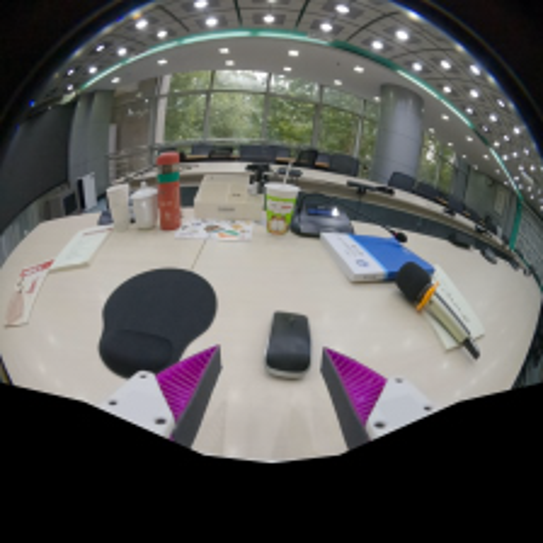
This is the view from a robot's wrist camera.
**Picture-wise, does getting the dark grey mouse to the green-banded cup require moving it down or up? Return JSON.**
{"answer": "up"}

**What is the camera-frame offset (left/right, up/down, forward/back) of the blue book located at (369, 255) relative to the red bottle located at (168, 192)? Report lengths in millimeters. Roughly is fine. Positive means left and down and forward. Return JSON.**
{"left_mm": -523, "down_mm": 174, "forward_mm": -11}

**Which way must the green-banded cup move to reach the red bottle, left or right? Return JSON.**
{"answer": "left"}

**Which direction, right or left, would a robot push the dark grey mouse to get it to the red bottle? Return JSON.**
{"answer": "left"}

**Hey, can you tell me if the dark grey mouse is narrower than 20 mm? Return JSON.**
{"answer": false}

